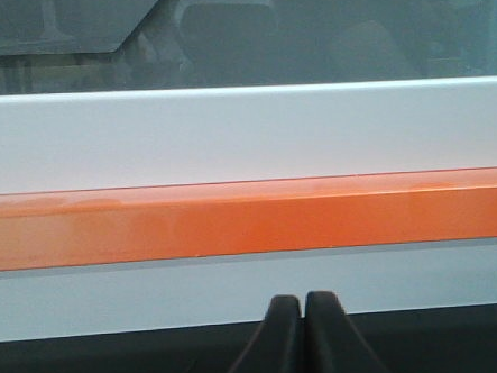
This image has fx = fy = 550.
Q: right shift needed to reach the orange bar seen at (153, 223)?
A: No.
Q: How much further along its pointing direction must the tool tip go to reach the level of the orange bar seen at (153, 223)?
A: 3.2 inches or so.
